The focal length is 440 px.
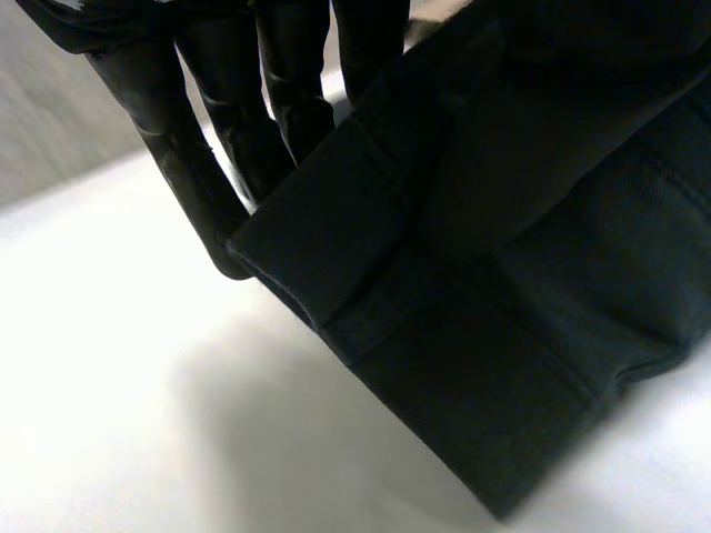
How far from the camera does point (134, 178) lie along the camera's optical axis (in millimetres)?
529

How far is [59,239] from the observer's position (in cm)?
40.8

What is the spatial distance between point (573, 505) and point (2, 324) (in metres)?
0.36

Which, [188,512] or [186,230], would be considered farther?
[186,230]

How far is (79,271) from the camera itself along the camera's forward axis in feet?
1.10

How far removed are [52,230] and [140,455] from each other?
0.33 metres

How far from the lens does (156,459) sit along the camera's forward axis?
0.22 m

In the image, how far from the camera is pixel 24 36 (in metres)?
0.55

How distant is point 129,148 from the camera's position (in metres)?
0.66

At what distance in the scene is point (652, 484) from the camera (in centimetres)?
19.9

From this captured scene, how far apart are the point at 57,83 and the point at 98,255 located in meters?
0.38

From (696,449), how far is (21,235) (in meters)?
0.58

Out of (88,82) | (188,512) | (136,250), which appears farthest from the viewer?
(88,82)

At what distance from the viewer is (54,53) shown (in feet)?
1.87

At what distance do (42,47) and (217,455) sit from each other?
61.4 centimetres

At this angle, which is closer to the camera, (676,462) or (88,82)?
(676,462)

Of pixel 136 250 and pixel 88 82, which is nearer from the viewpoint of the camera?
pixel 136 250

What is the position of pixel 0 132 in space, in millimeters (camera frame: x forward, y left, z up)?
(557, 458, 177)

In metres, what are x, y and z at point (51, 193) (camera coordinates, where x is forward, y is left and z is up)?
(0.593, 0.418, 0.105)

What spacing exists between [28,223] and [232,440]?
429mm

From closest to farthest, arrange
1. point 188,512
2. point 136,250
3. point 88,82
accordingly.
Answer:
point 188,512 < point 136,250 < point 88,82

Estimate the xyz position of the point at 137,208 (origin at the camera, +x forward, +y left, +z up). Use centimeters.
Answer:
(42.3, 21.4, 6.1)

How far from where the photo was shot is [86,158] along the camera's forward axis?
24.64 inches
